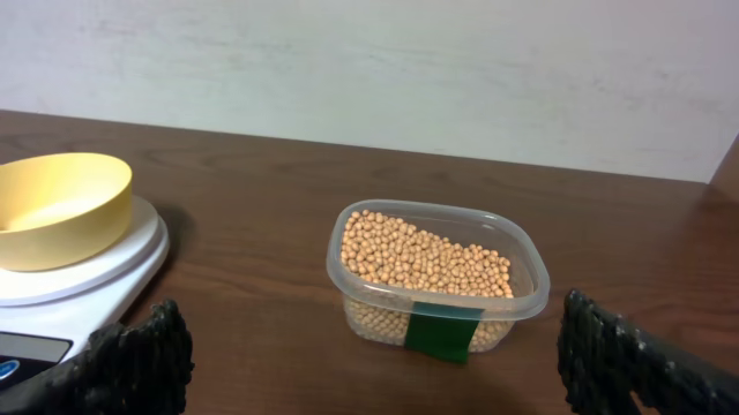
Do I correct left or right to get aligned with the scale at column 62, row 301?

Left.

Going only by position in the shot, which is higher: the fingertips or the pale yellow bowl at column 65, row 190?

The pale yellow bowl at column 65, row 190.

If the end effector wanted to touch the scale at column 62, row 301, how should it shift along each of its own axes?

Left by 0.221 metres, down by 0.105 metres, forward by 0.143 metres.

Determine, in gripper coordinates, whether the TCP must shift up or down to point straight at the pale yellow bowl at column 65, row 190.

Down.

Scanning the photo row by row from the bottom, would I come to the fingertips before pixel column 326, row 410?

No.

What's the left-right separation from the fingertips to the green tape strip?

Right by 0.053 metres.

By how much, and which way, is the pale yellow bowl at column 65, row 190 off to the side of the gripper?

Left by 0.268 metres.

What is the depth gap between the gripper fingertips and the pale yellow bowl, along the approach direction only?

0.230 metres.

